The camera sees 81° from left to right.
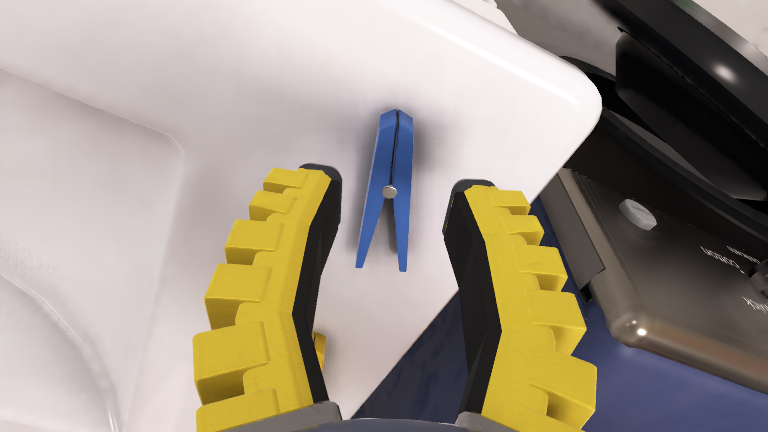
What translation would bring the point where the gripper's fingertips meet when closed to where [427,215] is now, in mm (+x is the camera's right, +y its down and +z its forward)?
(15, -5, 57)

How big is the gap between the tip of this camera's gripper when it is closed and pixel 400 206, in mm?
41

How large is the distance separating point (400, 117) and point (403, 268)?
0.210ft

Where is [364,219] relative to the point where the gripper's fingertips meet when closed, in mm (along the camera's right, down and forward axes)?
(-10, -4, 45)

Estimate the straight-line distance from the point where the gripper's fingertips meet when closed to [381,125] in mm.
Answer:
42

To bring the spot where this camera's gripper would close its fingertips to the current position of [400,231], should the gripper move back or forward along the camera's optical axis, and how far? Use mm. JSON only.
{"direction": "forward", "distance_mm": 48}

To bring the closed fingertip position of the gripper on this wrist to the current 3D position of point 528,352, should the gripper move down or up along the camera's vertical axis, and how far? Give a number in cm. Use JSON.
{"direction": "down", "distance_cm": 2.0}

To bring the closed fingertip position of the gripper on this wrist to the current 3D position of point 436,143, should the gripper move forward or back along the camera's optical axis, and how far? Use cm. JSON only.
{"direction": "forward", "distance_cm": 3.7}

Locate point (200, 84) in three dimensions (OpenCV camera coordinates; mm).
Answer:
(-60, -43, 148)

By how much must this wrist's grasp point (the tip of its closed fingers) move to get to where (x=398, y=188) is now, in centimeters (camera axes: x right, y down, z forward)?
(0.2, -1.5, 3.6)

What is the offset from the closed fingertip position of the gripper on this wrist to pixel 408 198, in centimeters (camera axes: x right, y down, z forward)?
(0.6, -1.1, 3.8)

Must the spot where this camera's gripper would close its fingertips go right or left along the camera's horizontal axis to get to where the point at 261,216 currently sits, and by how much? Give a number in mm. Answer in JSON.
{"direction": "left", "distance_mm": 33}

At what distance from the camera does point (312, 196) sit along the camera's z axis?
0.375 ft

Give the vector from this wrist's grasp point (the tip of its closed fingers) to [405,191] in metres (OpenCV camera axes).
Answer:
(0.005, -0.014, 0.036)

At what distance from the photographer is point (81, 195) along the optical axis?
0.862ft

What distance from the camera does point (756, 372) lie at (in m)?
0.225

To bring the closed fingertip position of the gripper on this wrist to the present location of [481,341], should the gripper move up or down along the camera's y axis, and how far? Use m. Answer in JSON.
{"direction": "down", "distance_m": 0.021}

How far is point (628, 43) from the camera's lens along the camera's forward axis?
544 millimetres
